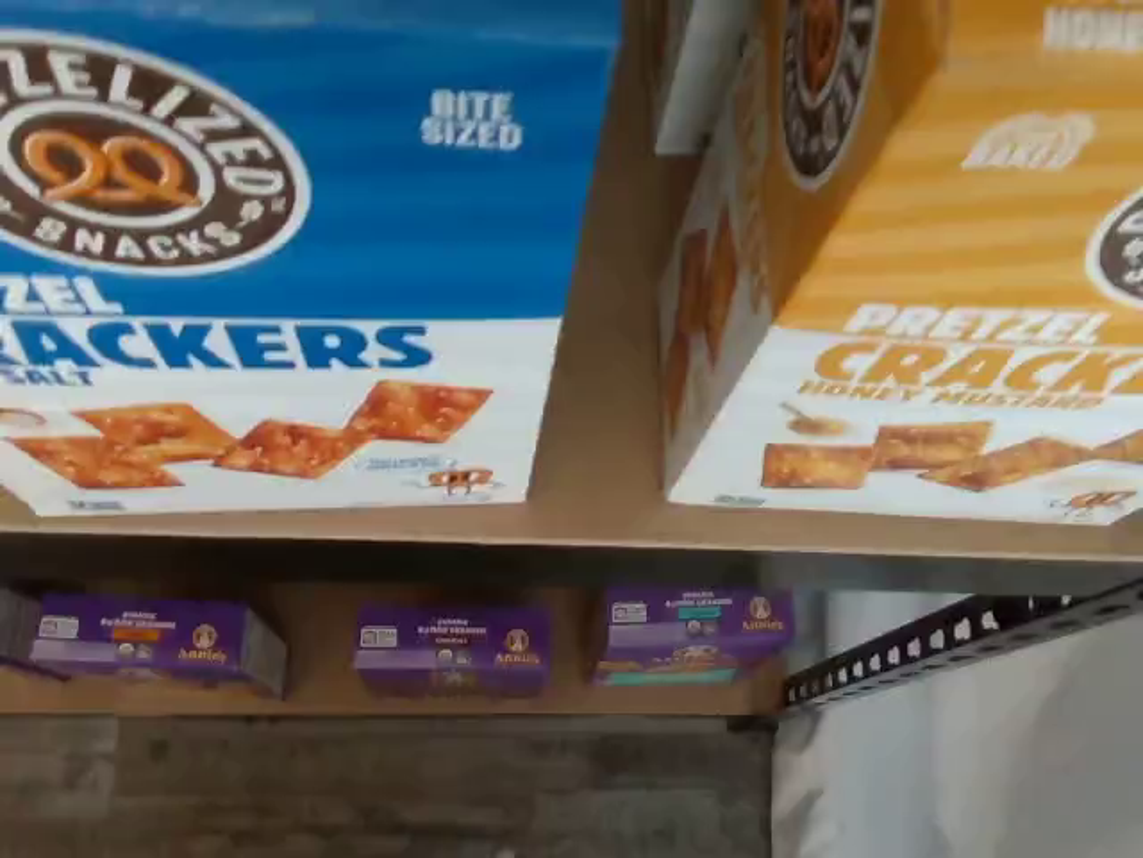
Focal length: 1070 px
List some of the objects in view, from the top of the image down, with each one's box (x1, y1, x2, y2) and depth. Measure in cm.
1. blue pretzel cracker box: [0, 0, 620, 515], 18.1 cm
2. yellow pretzel cracker box: [661, 0, 1143, 524], 18.9 cm
3. purple snack box: [595, 586, 795, 686], 77.8 cm
4. purple snack box: [0, 588, 59, 679], 81.4 cm
5. purple snack box: [32, 595, 286, 697], 74.8 cm
6. purple snack box: [354, 604, 552, 697], 76.4 cm

